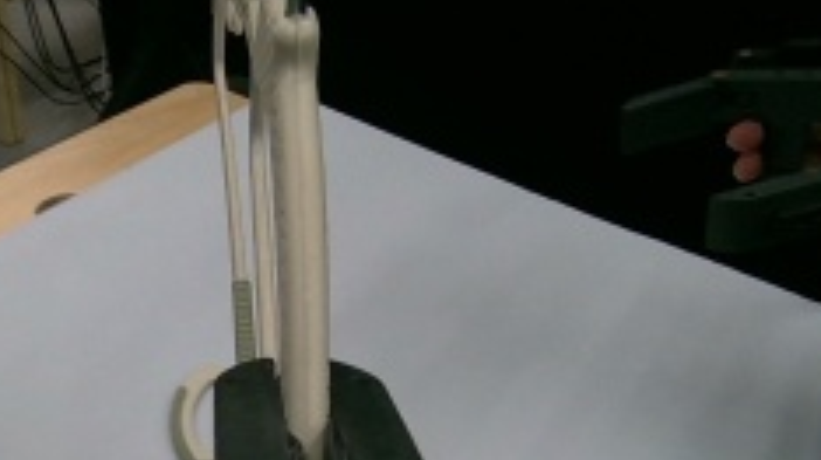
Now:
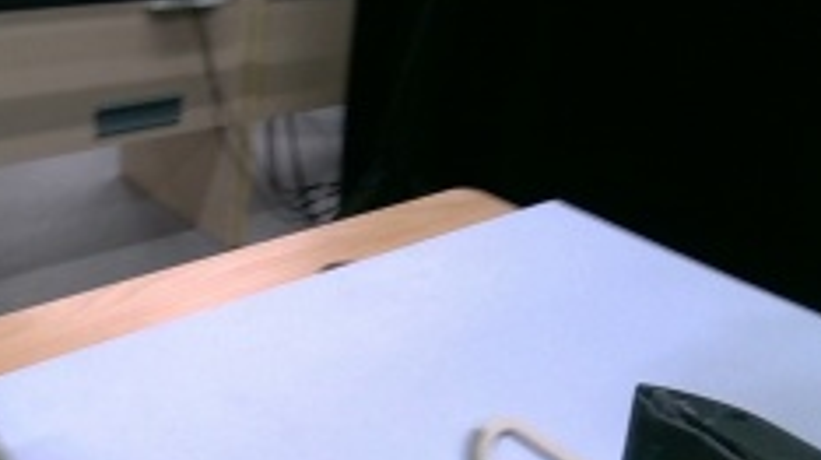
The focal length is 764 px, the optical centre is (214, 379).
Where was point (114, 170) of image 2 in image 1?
out of view
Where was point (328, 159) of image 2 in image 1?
[101, 30]
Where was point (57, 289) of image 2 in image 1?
out of view
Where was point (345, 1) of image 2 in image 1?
out of view
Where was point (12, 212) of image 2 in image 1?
out of view
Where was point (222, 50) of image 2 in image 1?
out of view
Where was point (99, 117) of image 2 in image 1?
out of view
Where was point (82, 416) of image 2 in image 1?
out of view
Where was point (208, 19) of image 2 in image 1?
out of view
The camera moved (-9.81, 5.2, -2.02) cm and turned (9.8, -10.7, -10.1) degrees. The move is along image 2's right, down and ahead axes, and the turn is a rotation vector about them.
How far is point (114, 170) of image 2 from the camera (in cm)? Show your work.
Same point in image 1: out of view, so can't triangulate
Estimated depth ~ 228.0 cm
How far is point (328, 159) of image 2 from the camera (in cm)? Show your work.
Same point in image 1: (101, 30)
Lens distortion: small
Corrected for the turn = (101, 30) rotated by (-9.8, 10.7, 10.1) degrees = (294, 177)
Shift in x = 294 - 328 = -34 px
Pixels from centre = 294 - 214 = 80 px
Depth = (focal length * move right - pixels from centre * move ahead) / shift = (764 * (-9.81) - 80 * (-2.02)) / (-34) = (-7494.84 - (-161.6)) / (-34) = -7333.24 / (-34) = 215.7 cm
